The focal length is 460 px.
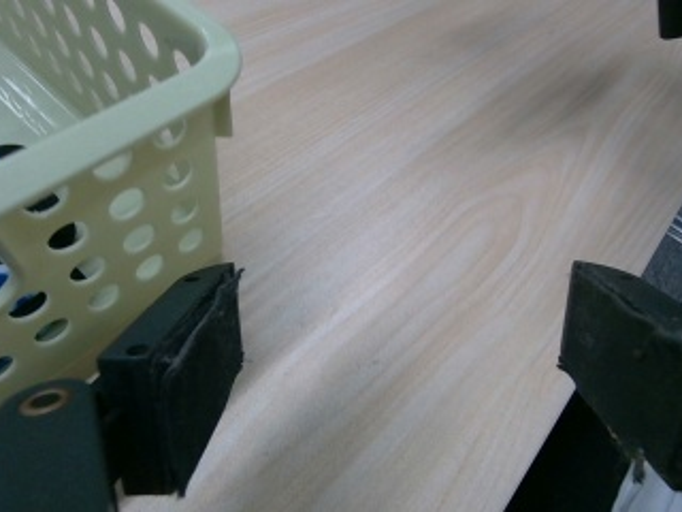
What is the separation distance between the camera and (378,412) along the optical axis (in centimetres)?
14.8

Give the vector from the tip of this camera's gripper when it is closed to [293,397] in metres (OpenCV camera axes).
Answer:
(-0.031, 0.037, 0.035)

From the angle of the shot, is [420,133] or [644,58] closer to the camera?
[420,133]

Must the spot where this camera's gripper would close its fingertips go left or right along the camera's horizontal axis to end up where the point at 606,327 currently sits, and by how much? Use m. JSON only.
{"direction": "right", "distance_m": 0.031}

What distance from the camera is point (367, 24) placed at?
0.277 meters

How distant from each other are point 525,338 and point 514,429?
35 mm

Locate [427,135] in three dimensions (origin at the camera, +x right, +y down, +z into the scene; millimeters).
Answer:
(43, -60, 228)

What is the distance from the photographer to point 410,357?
16.0 centimetres

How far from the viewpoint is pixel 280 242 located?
0.592 ft

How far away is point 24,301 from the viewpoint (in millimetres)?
118

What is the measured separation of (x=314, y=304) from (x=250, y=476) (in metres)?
0.059

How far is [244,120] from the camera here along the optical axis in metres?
0.216

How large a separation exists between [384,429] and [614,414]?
0.266 ft

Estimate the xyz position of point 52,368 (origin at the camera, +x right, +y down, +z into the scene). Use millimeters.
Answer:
(-84, 33, 139)

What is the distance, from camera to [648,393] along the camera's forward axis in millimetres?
68

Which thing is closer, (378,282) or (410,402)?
(410,402)

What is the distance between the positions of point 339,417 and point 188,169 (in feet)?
0.285

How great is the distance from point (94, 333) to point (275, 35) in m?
0.188

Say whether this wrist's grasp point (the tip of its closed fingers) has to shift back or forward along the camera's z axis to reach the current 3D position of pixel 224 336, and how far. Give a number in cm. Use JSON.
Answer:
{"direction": "back", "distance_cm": 2.5}

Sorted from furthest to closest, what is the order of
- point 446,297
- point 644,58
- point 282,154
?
point 644,58 → point 282,154 → point 446,297

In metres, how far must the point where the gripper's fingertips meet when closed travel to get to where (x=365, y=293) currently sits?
0.061

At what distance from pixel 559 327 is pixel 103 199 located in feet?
0.523

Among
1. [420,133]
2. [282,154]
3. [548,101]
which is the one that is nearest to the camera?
[282,154]

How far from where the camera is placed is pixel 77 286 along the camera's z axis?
12.3cm

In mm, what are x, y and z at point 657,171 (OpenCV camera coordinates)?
(169, -45, 236)

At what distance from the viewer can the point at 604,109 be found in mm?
260

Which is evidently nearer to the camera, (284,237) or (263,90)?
(284,237)
